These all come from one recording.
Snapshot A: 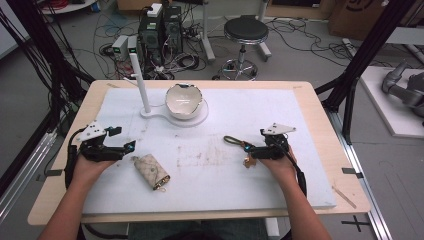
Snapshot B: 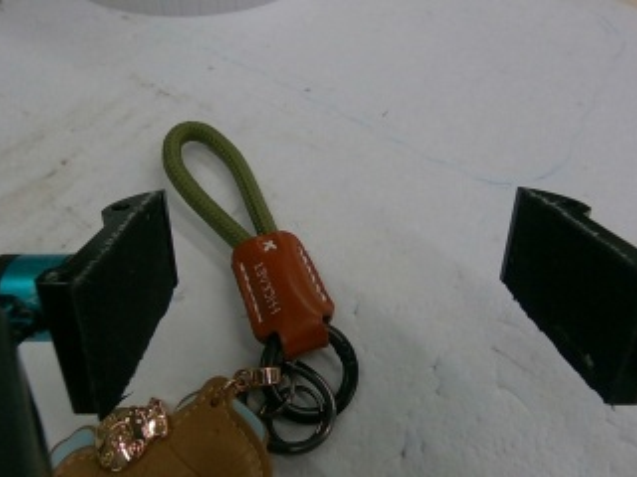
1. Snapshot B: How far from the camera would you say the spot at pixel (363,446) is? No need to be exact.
The depth is 4in.
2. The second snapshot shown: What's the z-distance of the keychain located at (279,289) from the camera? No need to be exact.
5in from the camera.
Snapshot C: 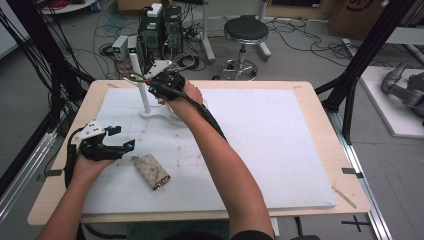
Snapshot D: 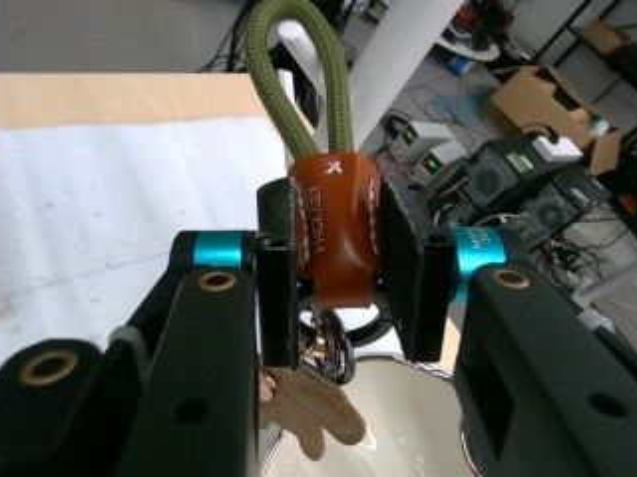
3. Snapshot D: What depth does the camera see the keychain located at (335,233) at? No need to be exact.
Its depth is about 4in.
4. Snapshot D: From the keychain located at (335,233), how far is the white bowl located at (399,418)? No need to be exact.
Roughly 6in in a straight line.
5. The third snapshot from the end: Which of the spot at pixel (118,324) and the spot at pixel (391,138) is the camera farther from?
The spot at pixel (391,138) is further.
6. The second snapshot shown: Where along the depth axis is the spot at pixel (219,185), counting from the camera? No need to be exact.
Estimated at 6in.
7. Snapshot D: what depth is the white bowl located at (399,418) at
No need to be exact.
It's 9in away.
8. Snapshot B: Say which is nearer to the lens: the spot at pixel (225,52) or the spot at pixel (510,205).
The spot at pixel (510,205), it seems.
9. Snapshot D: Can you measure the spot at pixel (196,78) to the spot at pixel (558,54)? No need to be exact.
Close to 116in.
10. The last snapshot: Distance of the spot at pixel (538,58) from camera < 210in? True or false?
true
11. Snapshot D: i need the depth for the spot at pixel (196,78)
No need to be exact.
Roughly 18in.
